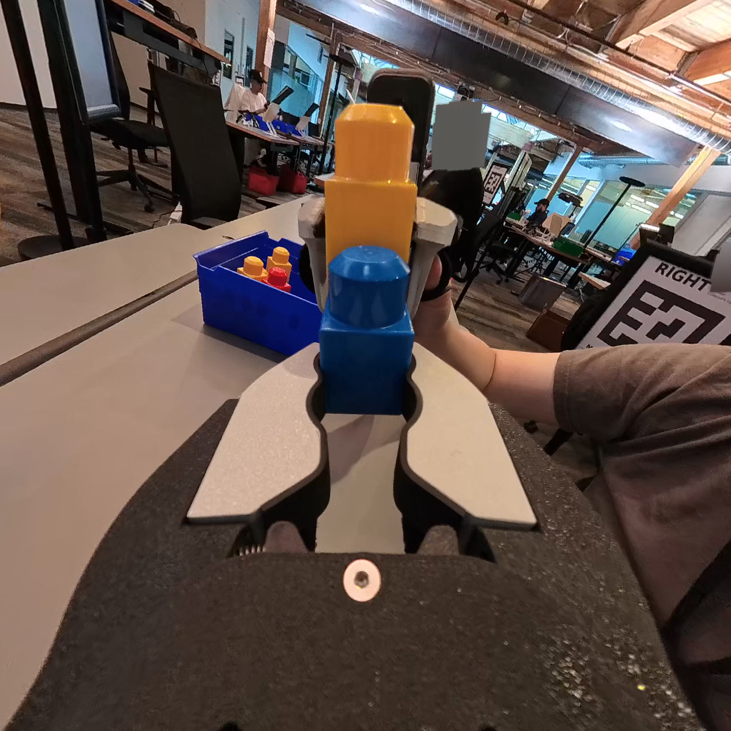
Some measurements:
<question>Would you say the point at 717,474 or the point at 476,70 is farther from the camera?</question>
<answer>point at 476,70</answer>
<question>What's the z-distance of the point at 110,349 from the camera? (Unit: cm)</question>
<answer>36.1</answer>
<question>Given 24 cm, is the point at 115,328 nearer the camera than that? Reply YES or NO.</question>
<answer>NO</answer>
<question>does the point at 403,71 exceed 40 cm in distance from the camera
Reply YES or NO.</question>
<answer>NO</answer>
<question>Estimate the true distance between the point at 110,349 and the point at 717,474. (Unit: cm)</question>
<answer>64.0</answer>
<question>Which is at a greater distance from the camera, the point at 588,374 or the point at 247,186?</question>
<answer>point at 247,186</answer>
